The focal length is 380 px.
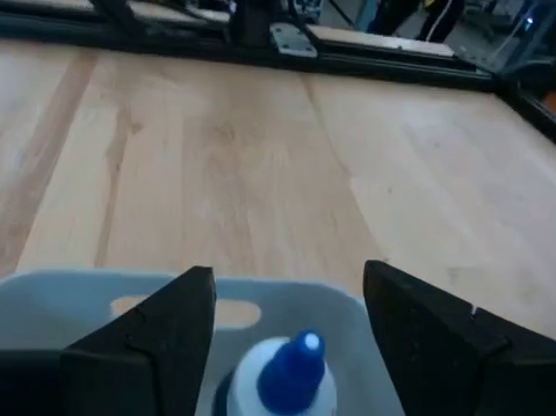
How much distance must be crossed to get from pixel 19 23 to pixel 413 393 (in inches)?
19.51

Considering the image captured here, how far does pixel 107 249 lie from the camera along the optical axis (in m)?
0.228

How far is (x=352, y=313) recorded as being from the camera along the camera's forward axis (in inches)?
5.81

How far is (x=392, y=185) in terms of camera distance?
34.1 centimetres

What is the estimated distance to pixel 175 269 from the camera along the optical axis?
229 mm

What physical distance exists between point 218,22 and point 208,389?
0.441 m

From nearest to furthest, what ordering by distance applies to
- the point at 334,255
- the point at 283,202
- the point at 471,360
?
1. the point at 471,360
2. the point at 334,255
3. the point at 283,202

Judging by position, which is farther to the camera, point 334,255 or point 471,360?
point 334,255

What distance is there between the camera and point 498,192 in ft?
1.208

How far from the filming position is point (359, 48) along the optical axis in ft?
1.733

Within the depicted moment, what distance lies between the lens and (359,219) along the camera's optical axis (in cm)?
29.9

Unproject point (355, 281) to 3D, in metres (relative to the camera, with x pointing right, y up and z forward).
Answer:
(0.051, -0.048, 0.253)

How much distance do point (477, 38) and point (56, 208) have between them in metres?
4.282

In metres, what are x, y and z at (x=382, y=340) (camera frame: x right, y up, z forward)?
(0.026, -0.034, 0.097)

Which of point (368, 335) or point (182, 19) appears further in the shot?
point (182, 19)

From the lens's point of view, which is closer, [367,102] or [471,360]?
[471,360]

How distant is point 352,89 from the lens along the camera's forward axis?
0.469 m

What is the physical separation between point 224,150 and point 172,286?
0.254 meters

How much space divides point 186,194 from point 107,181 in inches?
2.30

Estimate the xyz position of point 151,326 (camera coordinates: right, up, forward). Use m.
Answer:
(-0.023, -0.021, 0.066)

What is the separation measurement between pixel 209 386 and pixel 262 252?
0.327ft

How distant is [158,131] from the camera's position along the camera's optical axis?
0.328 meters

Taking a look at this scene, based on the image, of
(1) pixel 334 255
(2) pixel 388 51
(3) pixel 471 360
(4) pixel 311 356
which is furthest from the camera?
(2) pixel 388 51
